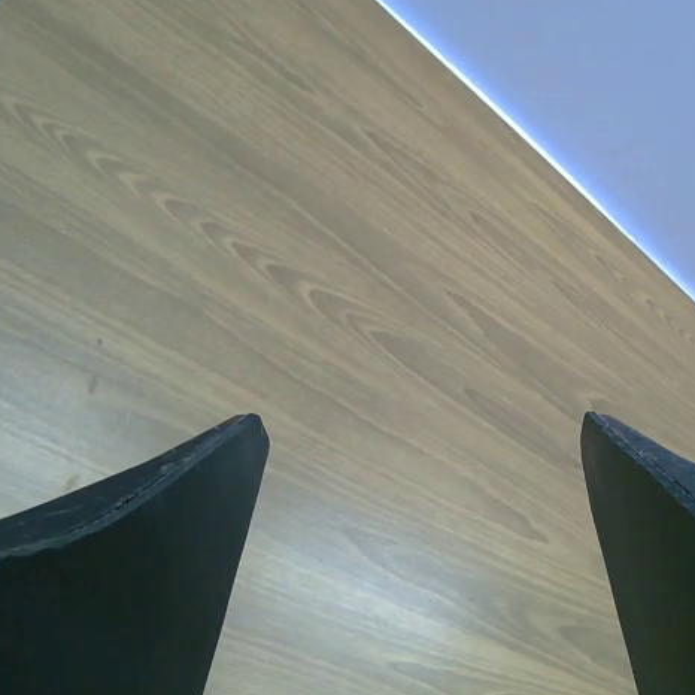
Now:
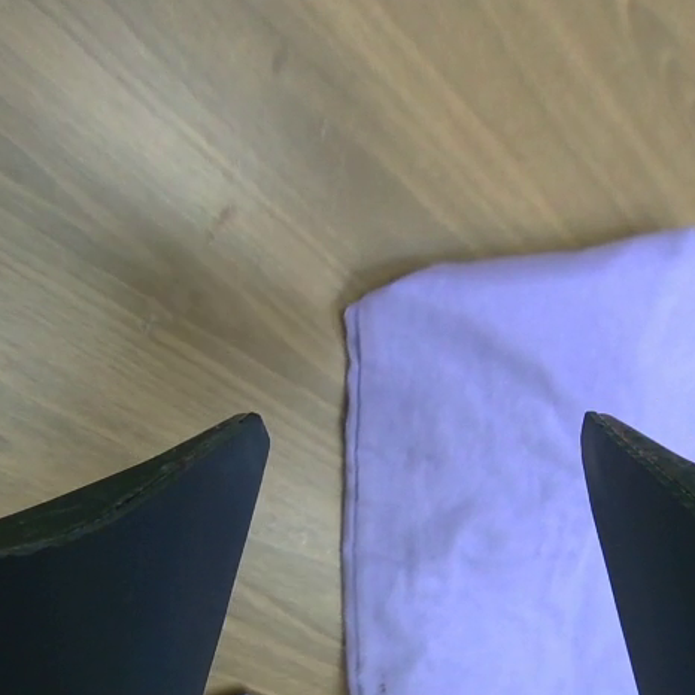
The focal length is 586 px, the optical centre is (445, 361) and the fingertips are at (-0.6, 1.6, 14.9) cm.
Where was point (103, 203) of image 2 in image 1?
out of view
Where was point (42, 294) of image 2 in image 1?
out of view
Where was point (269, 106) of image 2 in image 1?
[91, 412]
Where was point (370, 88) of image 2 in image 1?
[154, 384]
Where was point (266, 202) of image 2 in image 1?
[97, 467]
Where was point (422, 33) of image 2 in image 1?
[181, 345]
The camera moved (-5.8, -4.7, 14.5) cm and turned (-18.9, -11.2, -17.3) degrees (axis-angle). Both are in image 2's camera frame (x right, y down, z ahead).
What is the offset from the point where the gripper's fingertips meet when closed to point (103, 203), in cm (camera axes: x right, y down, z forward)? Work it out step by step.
In image 1: out of view, so can't triangulate
Depth by eye ≈ 18.4 cm
Right of the camera ≈ -10.9 cm
Down from the camera ≈ -5.0 cm
From the fingertips = (right, down, depth) - fingertips = (-10.9, -5.0, 18.4) - (-0.6, 1.6, 14.9) = (-10.3, -6.6, 3.5) cm
Between the fingers? no
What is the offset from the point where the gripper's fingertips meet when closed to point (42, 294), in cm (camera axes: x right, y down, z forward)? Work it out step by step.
In image 1: out of view, so can't triangulate
Depth by eye ≈ 18.2 cm
Right of the camera ≈ -12.7 cm
Down from the camera ≈ -2.1 cm
From the fingertips = (right, down, depth) - fingertips = (-12.7, -2.1, 18.2) - (-0.6, 1.6, 14.9) = (-12.1, -3.7, 3.3) cm
Between the fingers? no
